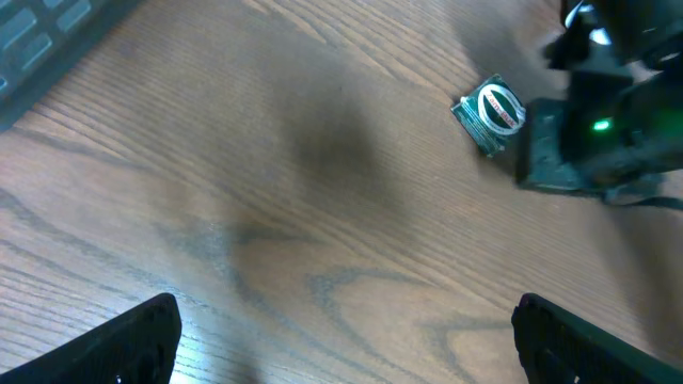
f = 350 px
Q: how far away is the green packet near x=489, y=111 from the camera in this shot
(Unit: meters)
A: 0.339
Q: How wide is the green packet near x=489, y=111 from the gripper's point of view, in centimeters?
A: 6.1
